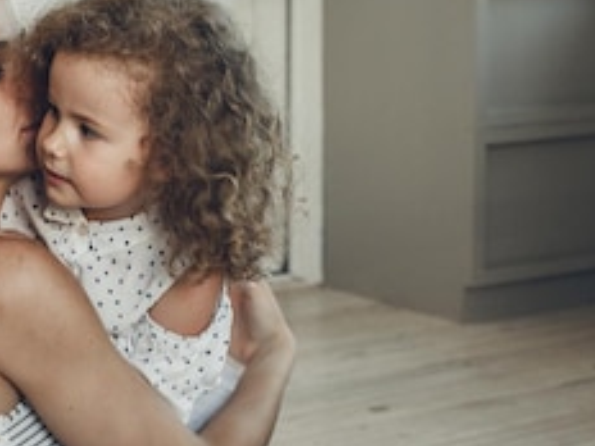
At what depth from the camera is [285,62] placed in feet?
16.3

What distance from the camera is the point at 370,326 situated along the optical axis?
14.7ft

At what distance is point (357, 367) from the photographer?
158 inches

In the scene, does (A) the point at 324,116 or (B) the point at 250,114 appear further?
(A) the point at 324,116

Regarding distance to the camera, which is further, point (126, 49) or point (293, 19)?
point (293, 19)

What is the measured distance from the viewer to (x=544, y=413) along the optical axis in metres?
3.62

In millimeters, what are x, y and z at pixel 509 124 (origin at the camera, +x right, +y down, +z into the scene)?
(556, -261, 4496)

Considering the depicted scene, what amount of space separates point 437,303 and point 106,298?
3107 millimetres

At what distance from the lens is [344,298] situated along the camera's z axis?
485 centimetres

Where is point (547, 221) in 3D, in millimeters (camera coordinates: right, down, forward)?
(676, -3, 4635)

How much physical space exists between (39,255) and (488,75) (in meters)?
3.16

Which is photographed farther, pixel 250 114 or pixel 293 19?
pixel 293 19

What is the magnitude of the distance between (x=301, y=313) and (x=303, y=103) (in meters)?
0.68

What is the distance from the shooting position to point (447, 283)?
4556 mm

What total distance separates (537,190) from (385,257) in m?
0.47

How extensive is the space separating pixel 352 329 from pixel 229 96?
3.00 m

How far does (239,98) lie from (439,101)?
3.08 metres

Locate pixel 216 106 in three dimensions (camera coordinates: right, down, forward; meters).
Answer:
(-0.07, -0.10, 1.45)

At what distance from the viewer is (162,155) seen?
1.46 meters

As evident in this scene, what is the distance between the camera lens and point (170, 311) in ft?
5.05

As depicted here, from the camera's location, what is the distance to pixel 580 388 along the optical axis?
383 cm
